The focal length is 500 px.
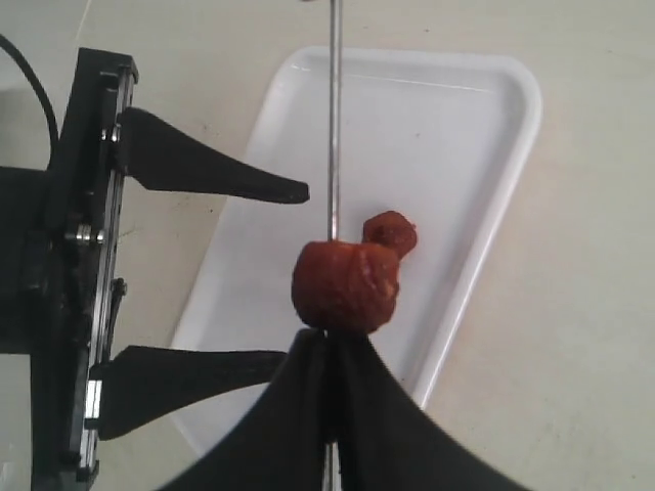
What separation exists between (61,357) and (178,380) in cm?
3.8

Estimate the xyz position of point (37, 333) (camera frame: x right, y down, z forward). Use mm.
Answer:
(-88, 33, 156)

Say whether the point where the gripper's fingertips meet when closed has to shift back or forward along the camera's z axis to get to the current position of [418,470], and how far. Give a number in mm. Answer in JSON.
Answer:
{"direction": "back", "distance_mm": 55}

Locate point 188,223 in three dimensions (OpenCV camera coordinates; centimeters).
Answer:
(-10.7, -0.2, 39.6)

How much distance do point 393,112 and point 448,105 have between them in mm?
34

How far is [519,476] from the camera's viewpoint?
18.9 centimetres

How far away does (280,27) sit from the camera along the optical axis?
1.207 feet

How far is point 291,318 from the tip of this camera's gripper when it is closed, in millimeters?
172

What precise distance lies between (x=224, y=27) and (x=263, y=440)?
41.3 centimetres

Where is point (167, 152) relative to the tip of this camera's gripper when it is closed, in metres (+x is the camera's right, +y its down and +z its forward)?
(-0.058, -0.060, 0.061)

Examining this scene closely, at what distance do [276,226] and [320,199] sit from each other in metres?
0.039

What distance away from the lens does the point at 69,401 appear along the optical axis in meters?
0.162

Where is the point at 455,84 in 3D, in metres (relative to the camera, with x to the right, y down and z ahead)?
(0.063, -0.069, 0.246)

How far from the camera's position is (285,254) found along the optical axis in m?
0.306

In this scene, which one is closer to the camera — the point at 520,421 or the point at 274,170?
the point at 520,421

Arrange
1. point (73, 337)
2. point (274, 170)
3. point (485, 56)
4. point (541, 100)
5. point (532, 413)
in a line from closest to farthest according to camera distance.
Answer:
point (73, 337) < point (532, 413) < point (541, 100) < point (485, 56) < point (274, 170)

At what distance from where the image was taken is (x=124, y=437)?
0.391 metres

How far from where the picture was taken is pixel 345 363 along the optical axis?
0.098m

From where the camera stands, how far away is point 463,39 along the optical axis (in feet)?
0.829

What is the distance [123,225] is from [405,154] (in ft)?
1.051

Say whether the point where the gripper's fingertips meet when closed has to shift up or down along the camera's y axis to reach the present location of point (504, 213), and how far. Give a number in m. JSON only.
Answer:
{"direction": "up", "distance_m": 0.039}

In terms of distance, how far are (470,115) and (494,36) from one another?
0.040m

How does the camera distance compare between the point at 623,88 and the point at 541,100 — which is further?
the point at 541,100

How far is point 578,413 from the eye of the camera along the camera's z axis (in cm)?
18.0

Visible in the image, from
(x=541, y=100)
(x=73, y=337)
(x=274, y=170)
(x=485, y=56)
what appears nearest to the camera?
(x=73, y=337)

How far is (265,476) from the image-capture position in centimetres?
6.3
